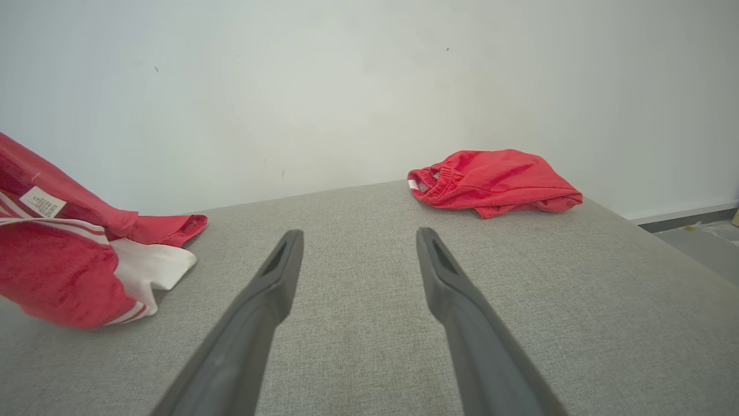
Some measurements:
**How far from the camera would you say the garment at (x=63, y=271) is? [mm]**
Approximately 227 mm.

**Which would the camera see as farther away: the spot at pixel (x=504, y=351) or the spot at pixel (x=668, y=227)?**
I think the spot at pixel (x=668, y=227).

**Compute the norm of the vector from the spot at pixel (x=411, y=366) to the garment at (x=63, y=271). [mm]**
Estimated: 299 mm.

